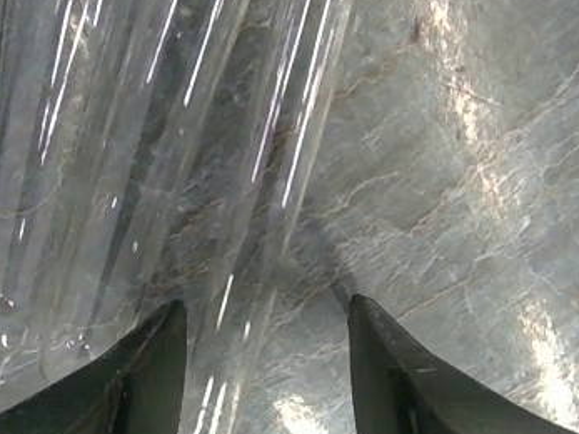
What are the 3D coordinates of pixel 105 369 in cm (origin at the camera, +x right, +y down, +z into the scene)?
(-2.9, 2.4, 10.0)

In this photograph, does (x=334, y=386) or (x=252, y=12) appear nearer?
(x=252, y=12)

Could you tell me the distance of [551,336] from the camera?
0.531ft

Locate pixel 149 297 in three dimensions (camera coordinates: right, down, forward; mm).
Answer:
(-32, 18, 148)

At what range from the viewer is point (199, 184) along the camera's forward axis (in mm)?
138

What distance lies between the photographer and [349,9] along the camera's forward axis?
12.7 cm

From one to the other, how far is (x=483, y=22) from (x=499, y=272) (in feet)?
0.188

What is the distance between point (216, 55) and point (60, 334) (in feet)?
0.241

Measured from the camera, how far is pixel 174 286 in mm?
147

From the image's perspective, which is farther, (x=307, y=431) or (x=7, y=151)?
(x=307, y=431)

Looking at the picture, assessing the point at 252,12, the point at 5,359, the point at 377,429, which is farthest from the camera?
the point at 5,359

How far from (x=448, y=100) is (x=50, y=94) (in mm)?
80

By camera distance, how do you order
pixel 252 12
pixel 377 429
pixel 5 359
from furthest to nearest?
pixel 5 359 → pixel 252 12 → pixel 377 429

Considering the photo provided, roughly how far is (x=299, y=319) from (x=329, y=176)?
1.42 inches

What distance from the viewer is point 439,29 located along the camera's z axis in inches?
5.11

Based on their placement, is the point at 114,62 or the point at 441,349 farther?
the point at 441,349

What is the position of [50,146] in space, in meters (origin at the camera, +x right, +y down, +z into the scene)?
(-0.048, -0.014, 0.132)

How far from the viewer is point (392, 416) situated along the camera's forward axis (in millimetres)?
92

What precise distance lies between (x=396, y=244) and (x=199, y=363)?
55 mm

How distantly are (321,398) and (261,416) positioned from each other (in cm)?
1.6

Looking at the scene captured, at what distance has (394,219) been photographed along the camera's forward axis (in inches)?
5.72

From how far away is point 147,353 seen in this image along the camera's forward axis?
0.107 m

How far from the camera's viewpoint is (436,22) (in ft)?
0.424
